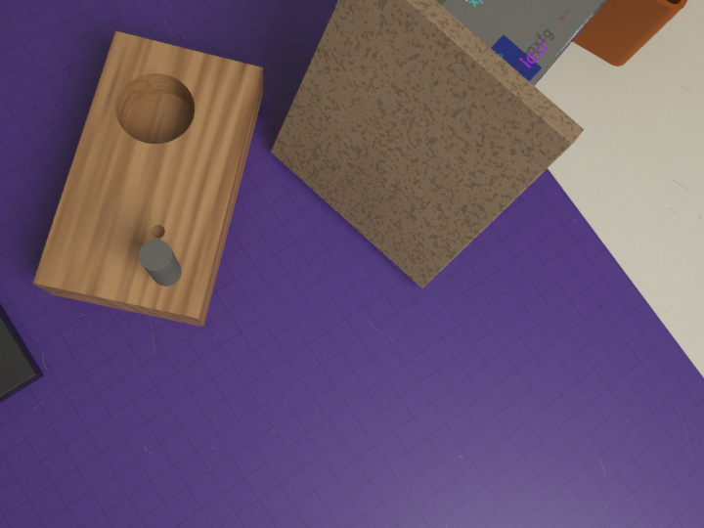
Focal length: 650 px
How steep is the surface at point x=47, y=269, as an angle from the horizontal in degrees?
0
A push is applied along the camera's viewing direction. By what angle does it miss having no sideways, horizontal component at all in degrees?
15
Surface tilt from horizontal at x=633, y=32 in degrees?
90
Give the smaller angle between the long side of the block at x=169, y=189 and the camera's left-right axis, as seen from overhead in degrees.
79
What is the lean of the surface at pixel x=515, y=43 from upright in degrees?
90
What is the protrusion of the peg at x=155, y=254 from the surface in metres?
0.03
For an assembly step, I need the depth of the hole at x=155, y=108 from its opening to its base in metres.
0.02
